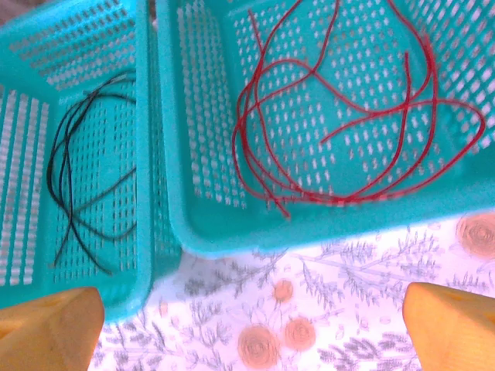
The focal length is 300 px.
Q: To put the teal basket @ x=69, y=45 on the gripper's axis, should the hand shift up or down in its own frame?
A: The gripper should go up.
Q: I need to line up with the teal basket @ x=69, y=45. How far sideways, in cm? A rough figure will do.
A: I'd say 23 centimeters left.
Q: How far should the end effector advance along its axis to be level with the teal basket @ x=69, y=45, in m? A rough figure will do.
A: Still 0.36 meters.
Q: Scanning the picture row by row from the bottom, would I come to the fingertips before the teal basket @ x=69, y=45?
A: Yes.
